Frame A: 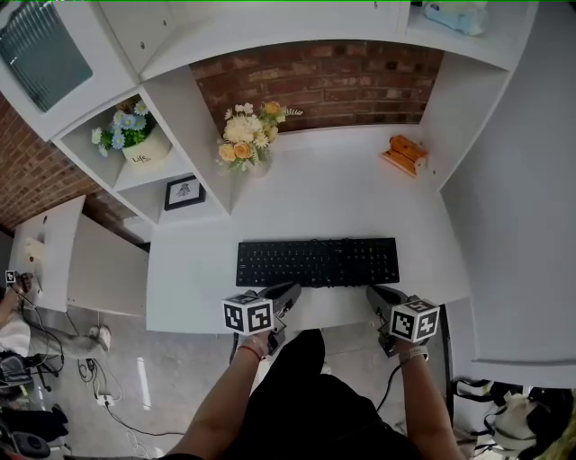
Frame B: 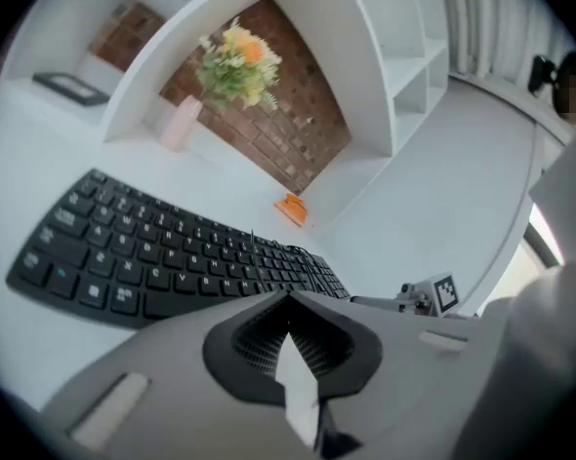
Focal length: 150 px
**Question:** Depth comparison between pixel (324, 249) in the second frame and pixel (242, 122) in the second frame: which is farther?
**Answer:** Pixel (324, 249) in the second frame

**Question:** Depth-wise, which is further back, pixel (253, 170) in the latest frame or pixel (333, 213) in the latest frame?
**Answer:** Pixel (333, 213) in the latest frame

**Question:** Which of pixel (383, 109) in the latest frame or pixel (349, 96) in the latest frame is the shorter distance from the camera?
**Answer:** Pixel (383, 109) in the latest frame

